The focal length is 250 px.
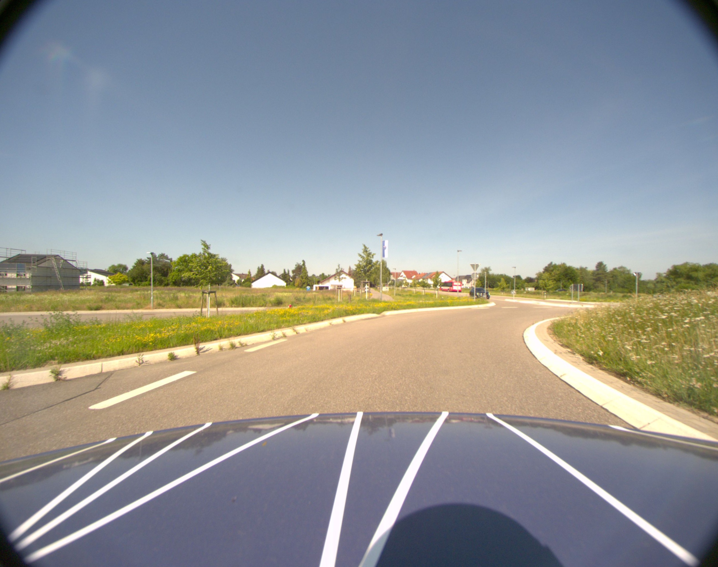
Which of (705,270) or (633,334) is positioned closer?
(633,334)

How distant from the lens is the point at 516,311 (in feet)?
55.7

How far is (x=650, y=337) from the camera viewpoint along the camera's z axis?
15.4 ft

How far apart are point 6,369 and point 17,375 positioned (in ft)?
0.83

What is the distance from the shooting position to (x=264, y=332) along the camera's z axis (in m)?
8.03

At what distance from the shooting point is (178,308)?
22897 mm

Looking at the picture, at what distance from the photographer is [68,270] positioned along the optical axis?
60240mm

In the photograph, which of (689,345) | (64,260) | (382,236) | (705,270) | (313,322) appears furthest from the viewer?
(705,270)

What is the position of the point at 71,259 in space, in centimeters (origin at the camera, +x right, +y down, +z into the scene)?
(-6869, -638, 5994)

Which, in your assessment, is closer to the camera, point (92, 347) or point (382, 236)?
point (92, 347)

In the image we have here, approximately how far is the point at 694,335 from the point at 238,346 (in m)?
9.52

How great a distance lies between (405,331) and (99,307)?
27.1 metres

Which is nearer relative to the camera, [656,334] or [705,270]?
[656,334]

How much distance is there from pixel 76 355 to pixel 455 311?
54.4 ft

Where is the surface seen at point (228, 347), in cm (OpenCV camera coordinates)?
(-331, 155, 635)

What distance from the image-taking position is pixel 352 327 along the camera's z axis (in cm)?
1046

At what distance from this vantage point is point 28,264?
51752 millimetres

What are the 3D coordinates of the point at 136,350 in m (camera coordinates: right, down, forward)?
(-4.90, 1.41, 5.52)

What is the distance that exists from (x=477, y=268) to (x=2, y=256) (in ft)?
304

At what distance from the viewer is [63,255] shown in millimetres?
58564

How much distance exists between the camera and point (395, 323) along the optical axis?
11.2 metres

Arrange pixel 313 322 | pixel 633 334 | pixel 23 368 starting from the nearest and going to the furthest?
pixel 23 368
pixel 633 334
pixel 313 322

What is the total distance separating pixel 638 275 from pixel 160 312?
140 feet
